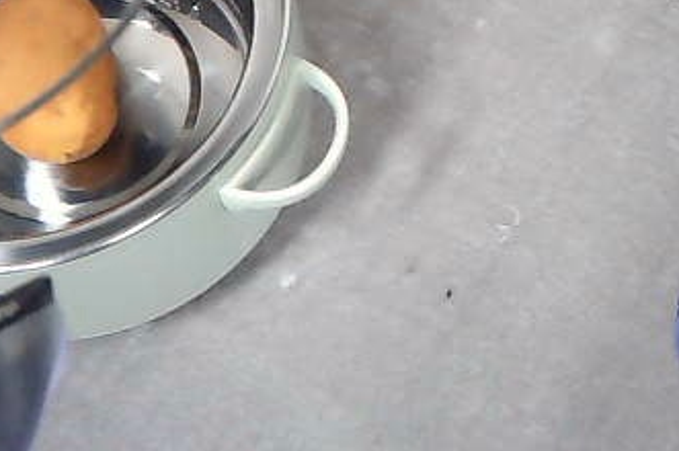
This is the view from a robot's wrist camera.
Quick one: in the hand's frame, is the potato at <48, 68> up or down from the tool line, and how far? 2.2 in down
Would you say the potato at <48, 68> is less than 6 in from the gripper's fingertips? No
